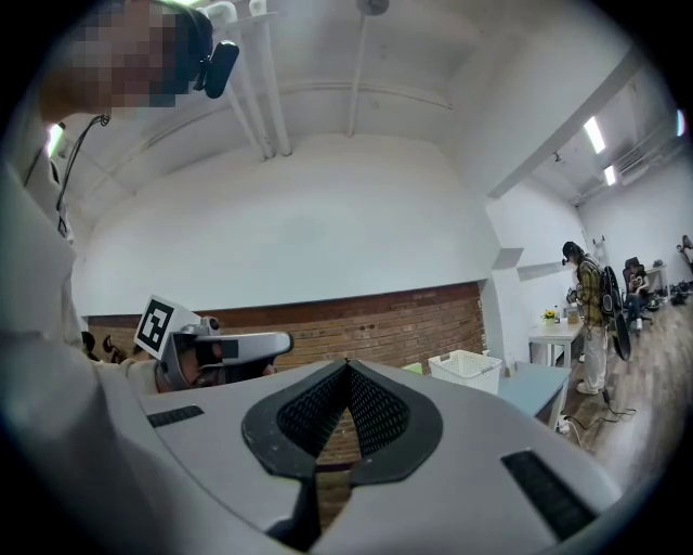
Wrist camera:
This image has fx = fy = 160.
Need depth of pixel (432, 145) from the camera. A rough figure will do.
Close to 149 cm.
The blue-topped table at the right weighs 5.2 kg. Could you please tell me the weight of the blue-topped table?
It weighs 5.2 kg.
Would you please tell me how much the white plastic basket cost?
I'm sorry, but the photo doesn't show what the basket cost, so I can't tell.
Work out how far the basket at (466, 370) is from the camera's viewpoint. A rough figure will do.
Estimated at 81 cm.
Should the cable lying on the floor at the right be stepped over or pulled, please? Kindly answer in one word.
Stepped
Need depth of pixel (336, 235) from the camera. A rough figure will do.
I'd estimate 113 cm.
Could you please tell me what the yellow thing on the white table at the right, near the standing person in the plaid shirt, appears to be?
It appears to be a small bunch of yellow flowers.
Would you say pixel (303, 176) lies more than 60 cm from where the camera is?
yes
